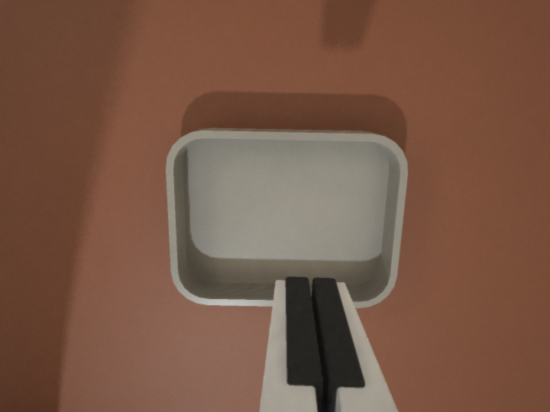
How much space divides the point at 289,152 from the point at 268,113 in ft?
0.08

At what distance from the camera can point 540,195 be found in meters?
0.23

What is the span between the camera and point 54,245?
0.804ft

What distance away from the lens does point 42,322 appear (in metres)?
0.26

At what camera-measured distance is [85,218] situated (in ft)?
0.79

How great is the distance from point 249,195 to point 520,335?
0.661 feet

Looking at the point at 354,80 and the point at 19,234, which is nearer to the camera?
the point at 354,80

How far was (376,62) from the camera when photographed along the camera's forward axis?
217mm

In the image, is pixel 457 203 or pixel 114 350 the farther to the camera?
pixel 114 350

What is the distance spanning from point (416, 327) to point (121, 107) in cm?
23.0

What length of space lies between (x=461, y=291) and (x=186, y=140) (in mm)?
194

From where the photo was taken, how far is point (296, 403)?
0.07m

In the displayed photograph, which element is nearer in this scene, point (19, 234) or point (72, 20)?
point (72, 20)

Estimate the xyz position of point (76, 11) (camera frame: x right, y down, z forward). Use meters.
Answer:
(-0.107, -0.105, 0.211)

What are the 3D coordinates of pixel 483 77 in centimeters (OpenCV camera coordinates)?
(11.6, -7.2, 21.9)

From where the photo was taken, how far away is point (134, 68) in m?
0.22

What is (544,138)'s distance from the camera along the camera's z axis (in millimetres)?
227
